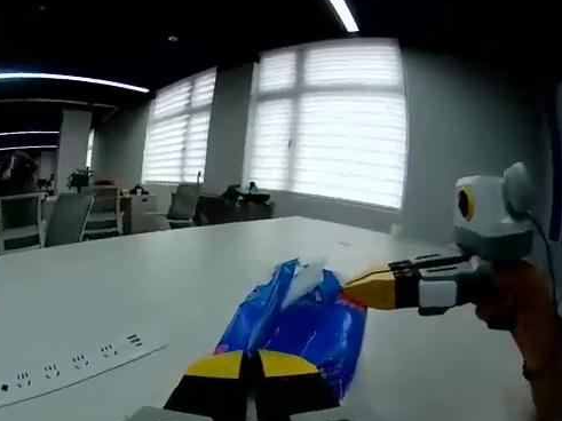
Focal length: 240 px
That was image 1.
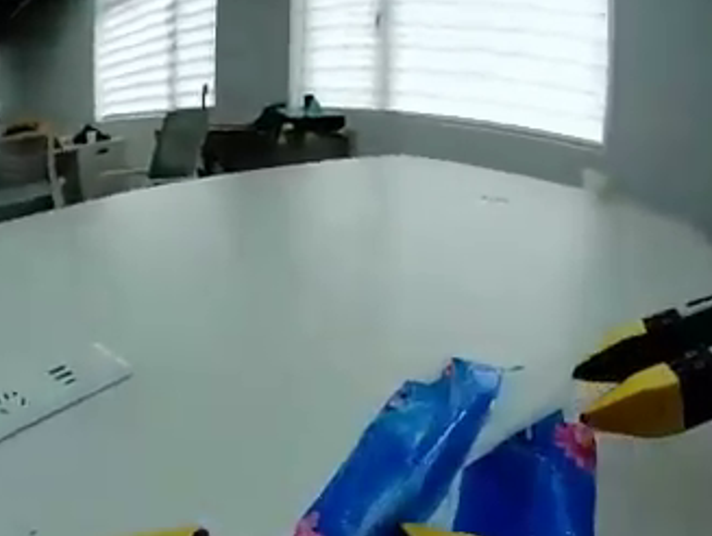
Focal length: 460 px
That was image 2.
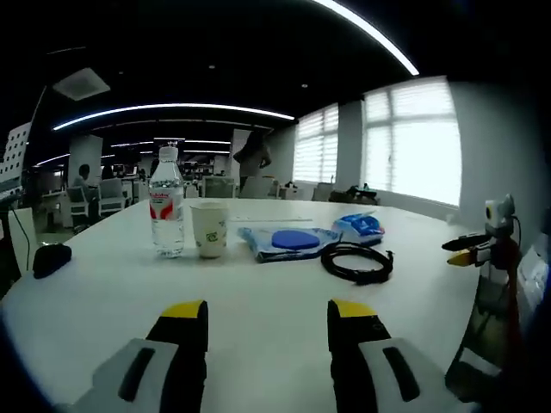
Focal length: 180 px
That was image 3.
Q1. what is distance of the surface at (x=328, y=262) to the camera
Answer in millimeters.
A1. 285

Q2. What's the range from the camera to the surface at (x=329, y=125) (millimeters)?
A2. 3621

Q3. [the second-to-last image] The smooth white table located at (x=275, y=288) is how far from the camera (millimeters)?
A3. 420

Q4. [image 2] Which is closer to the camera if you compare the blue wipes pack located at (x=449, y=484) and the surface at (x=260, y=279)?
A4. blue wipes pack located at (x=449, y=484)

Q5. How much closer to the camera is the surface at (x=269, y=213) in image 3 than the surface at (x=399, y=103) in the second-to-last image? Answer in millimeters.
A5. 1533

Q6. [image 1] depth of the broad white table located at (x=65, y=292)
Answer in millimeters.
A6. 299

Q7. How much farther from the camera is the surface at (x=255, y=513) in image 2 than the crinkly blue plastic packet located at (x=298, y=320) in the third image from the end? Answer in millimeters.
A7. 45

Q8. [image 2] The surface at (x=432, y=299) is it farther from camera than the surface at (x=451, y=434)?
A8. Yep.

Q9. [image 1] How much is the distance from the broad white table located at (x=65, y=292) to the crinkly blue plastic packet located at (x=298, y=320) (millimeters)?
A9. 451

